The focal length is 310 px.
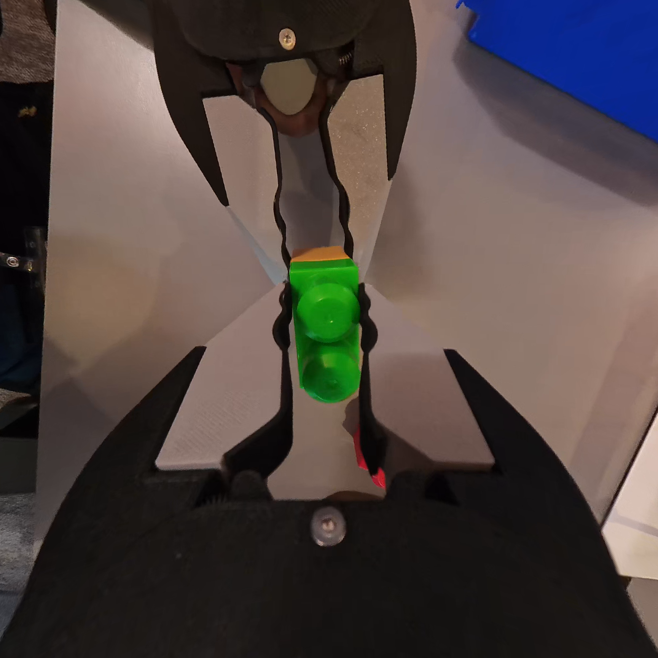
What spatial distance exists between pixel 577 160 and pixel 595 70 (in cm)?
6.1

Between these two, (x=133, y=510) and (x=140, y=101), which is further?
(x=140, y=101)

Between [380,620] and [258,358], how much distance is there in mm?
62

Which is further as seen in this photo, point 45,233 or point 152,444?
point 45,233

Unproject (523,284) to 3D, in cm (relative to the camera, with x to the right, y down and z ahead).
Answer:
(15.9, -3.7, 25.2)

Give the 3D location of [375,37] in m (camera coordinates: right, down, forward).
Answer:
(0.017, -0.108, 0.108)

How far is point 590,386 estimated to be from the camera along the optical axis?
28.0 centimetres

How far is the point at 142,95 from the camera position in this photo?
20.2 cm

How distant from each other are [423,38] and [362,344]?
230mm

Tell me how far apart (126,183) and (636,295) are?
41.4 cm

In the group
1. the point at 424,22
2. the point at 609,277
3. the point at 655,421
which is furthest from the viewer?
the point at 655,421

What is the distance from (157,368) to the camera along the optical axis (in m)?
0.255

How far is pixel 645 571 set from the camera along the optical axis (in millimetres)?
336

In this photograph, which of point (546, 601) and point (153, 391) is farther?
point (153, 391)

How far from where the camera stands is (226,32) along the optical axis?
0.323 feet

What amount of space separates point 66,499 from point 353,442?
0.246 metres

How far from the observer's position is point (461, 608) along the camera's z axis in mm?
44

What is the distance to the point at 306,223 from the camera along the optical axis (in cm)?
23.0

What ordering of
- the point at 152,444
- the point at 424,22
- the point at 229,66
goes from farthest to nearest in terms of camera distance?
the point at 424,22 → the point at 229,66 → the point at 152,444

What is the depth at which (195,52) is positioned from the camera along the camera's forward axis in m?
0.103

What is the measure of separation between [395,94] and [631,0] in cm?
12.3

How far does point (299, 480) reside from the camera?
0.954ft

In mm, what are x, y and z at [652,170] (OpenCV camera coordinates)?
(247, -123, 232)
